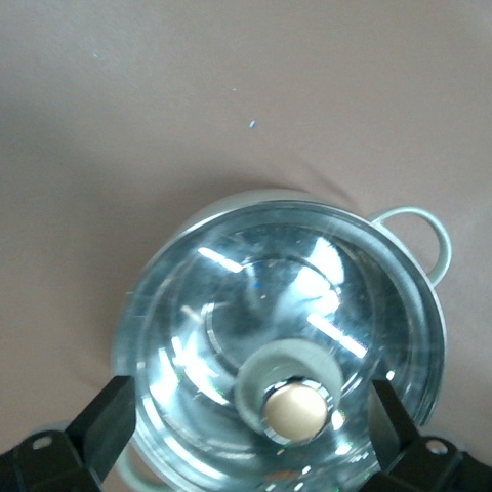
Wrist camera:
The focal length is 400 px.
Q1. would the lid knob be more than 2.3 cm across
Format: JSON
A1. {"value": true}

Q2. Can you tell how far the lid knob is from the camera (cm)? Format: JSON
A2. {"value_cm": 22.0}

